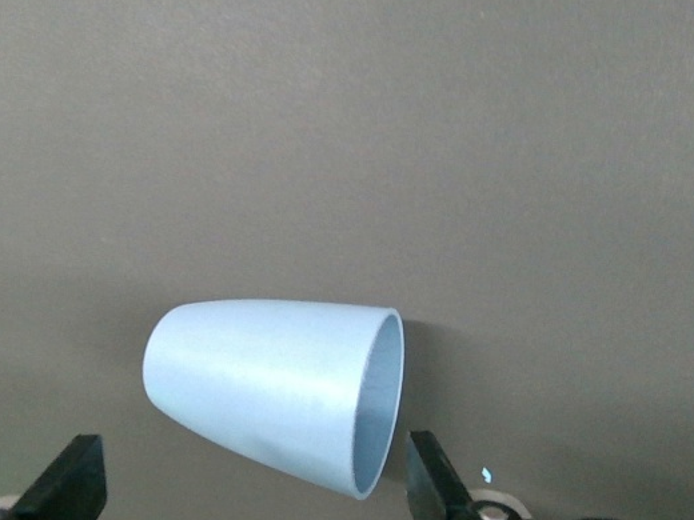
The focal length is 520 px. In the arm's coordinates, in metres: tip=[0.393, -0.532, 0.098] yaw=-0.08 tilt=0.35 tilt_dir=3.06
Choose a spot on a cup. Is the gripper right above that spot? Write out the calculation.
Cup: at (274, 392)
Where the gripper would land: (289, 430)
Offset right in the picture ≈ -0.006 m
Offset up in the picture ≈ 0.013 m
Picture right, in the arm's axes = (cos(yaw), sin(yaw)) = (cos(-0.08), sin(-0.08)) = (0.997, -0.080)
Picture up, in the arm's axes = (-sin(yaw), cos(yaw)) = (0.080, 0.997)
Move = offset right × picture right + offset up × picture up = -0.006 × (0.997, -0.080) + 0.013 × (0.080, 0.997) = (-0.005, 0.013) m
Target = tip + move = (0.393, -0.532) + (-0.005, 0.013) = (0.388, -0.519) m
Length of the move = √((-0.005)² + 0.013²) = 0.014 m
Lined up (within 0.02 m)? 0.014 < 0.02, so yes
